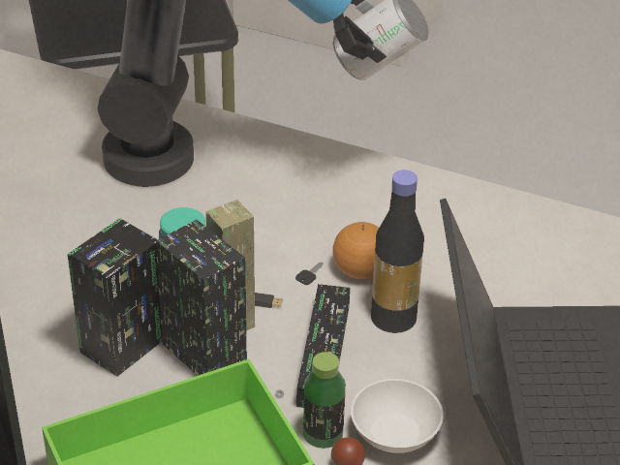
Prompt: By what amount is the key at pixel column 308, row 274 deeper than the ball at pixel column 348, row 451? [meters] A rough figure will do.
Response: 0.3

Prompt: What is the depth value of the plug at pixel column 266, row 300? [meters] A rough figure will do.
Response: 1.8

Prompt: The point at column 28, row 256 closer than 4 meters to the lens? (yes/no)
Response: yes

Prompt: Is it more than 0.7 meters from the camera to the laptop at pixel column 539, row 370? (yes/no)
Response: yes

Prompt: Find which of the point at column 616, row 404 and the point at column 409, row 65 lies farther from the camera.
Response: point at column 409, row 65

